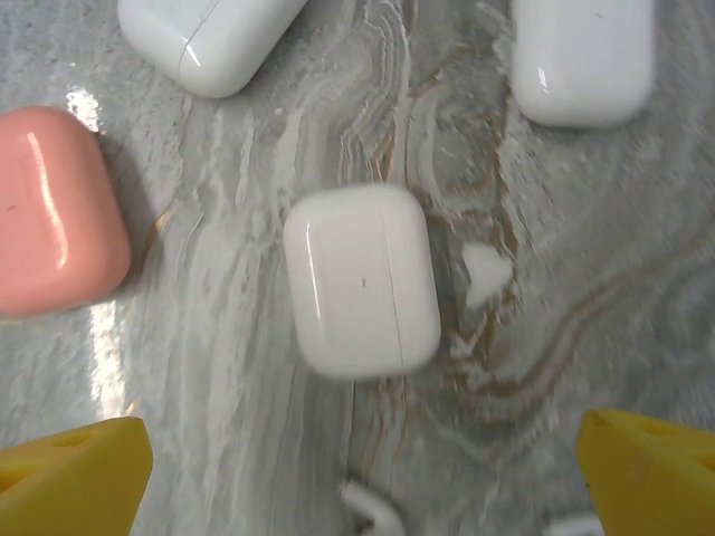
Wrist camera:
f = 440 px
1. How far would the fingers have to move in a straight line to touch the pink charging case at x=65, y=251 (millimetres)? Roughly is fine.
100 mm
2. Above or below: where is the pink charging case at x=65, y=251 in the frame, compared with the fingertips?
above
